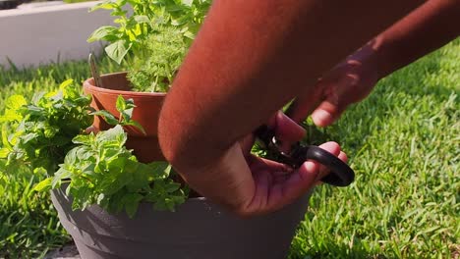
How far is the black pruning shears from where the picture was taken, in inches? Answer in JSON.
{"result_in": 42.4}
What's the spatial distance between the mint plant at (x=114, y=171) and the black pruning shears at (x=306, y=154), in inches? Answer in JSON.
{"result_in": 8.9}
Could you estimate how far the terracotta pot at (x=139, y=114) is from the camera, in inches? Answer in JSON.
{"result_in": 44.8}
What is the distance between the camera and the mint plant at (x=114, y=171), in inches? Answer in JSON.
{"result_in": 42.1}
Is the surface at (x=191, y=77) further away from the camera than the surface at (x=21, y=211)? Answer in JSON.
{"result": false}
